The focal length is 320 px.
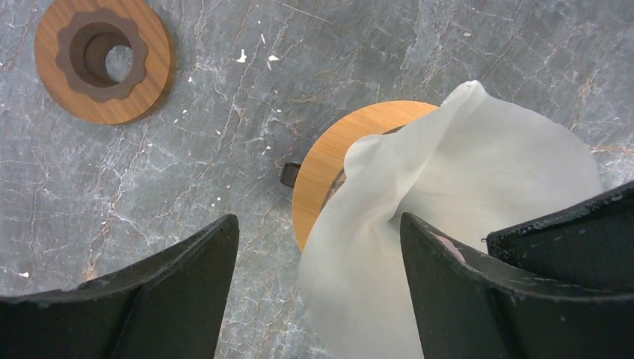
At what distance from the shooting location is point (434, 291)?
0.104 meters

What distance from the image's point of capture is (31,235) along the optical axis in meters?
0.277

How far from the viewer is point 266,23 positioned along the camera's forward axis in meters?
0.260

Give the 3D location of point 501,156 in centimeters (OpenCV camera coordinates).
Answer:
(6.5, -0.9, 11.6)

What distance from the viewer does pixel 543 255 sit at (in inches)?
3.60

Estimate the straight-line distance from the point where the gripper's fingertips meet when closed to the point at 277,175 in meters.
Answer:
0.130

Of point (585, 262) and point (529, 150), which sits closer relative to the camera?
point (585, 262)

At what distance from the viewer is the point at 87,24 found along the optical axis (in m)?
0.233

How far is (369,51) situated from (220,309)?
22.2 centimetres

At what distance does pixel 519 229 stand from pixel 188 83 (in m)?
0.255

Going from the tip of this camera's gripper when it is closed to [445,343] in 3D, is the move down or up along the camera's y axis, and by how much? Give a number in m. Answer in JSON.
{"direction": "down", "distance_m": 0.029}

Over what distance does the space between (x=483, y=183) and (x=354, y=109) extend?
154mm

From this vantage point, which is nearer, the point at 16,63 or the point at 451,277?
the point at 451,277

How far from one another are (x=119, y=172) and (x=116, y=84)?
0.235 feet

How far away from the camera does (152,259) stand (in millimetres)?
93

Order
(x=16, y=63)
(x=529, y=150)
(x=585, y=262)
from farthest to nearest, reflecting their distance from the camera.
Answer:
(x=16, y=63)
(x=529, y=150)
(x=585, y=262)

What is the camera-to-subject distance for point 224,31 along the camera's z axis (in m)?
0.260

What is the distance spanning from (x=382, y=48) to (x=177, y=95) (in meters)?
0.172

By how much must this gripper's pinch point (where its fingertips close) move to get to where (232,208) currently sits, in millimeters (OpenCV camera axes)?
(-74, 5, 126)

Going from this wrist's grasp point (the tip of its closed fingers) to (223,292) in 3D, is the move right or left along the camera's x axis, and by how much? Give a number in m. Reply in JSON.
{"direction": "left", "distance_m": 0.036}

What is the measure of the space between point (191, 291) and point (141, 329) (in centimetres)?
2.6

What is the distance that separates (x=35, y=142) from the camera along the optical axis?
269 mm

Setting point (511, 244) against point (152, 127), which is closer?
point (511, 244)

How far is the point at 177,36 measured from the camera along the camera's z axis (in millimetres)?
260

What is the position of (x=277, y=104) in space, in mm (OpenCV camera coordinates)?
(-36, -63, 266)

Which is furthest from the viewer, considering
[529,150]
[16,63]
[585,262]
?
[16,63]

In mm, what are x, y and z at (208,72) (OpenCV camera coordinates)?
(-93, -88, 263)
